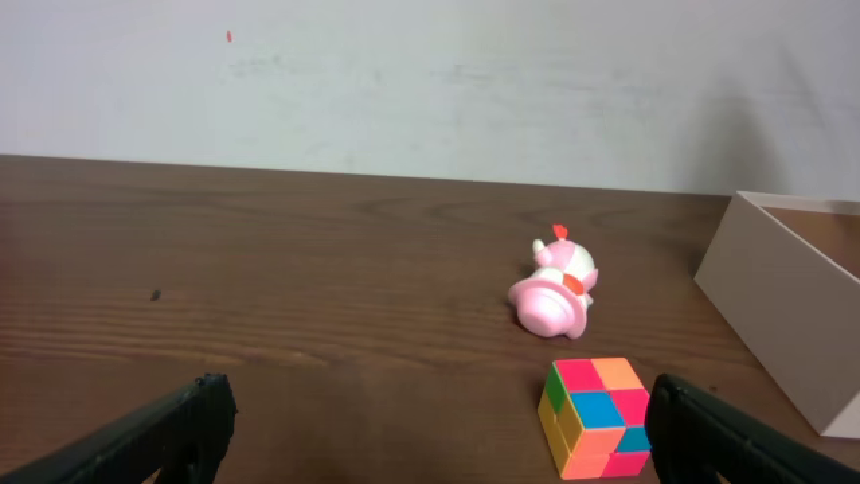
1. Suppose a toy car drives from the colour cube at (593, 405) straight to the photo's right side. Does it have to cross the middle of the photo?
no
2. If someone wants to set a spoon beside the white-and-pink duck toy on the side opposite the gripper, which side, right or left, in the camera's view should they use?
right
